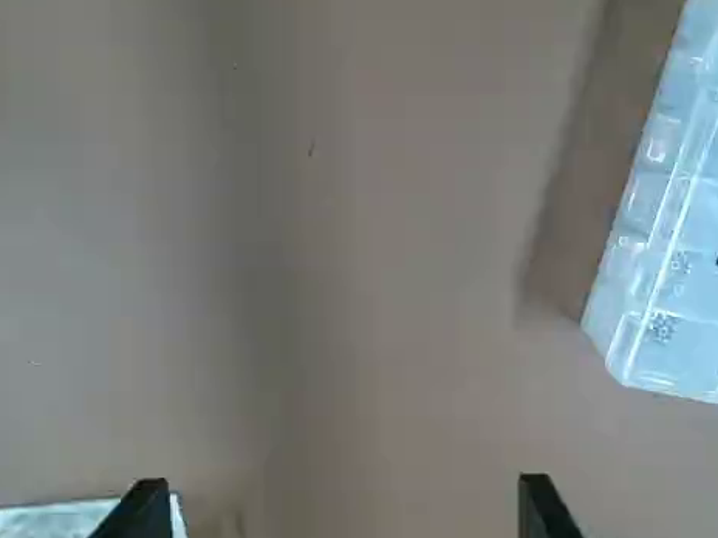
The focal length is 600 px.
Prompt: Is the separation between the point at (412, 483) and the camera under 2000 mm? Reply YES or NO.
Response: YES

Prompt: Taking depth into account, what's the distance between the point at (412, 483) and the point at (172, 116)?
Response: roughly 454 mm

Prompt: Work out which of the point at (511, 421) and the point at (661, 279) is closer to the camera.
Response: That's the point at (661, 279).

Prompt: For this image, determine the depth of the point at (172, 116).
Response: About 569 mm.

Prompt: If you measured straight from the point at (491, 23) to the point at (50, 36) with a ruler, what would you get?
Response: Just about 403 mm.

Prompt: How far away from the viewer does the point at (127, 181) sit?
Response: Depth: 587 mm.

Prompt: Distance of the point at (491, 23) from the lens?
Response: Roughly 537 mm from the viewpoint.

